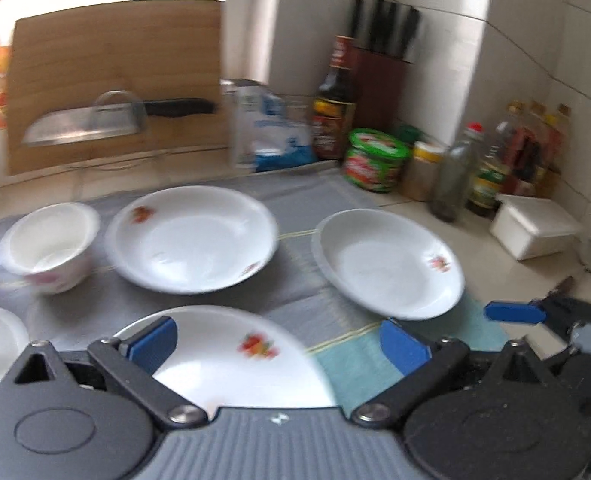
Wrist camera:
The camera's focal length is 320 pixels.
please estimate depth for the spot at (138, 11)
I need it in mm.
~337 mm

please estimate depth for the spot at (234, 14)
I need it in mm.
~508 mm

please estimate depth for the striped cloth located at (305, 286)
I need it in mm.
~307 mm

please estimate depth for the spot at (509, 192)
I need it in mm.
~532 mm

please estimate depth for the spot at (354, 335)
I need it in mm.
~271 mm

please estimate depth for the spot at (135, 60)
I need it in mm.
~363 mm

